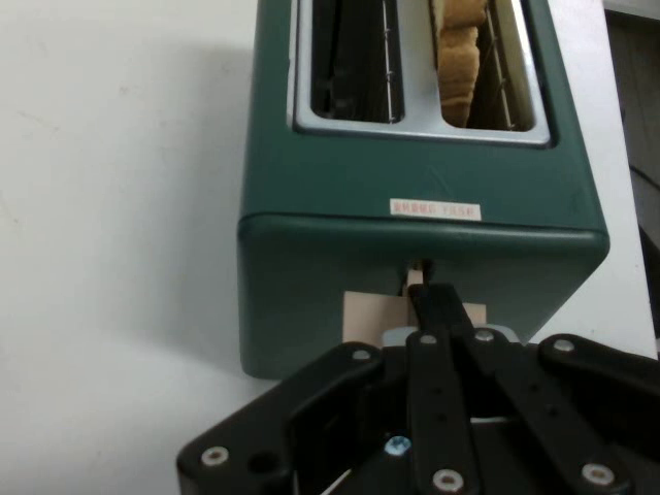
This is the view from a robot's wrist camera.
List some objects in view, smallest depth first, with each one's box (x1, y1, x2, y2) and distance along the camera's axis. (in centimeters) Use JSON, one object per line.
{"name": "green toaster", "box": [238, 0, 609, 378], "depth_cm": 20.9}
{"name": "bread slice", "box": [438, 27, 478, 48], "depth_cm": 23.0}
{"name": "bread slice", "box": [437, 44, 480, 85], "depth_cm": 23.4}
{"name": "bread slice", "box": [439, 79, 475, 101], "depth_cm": 24.2}
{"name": "bread slice", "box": [441, 92, 473, 128], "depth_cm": 25.0}

